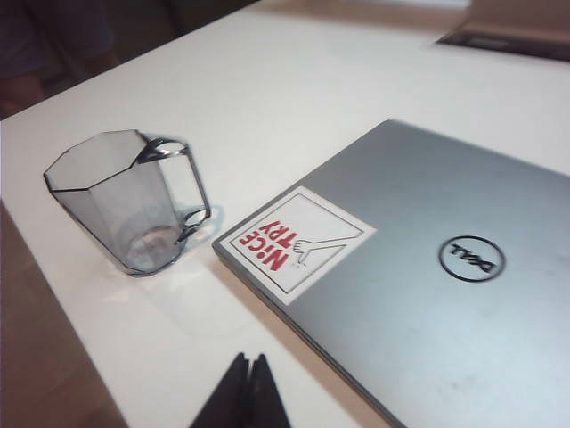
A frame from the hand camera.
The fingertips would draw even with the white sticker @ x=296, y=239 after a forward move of 198 mm.
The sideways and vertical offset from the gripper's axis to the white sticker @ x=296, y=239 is 9 mm to the right and 102 mm down.
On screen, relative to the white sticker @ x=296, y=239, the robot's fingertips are lower.
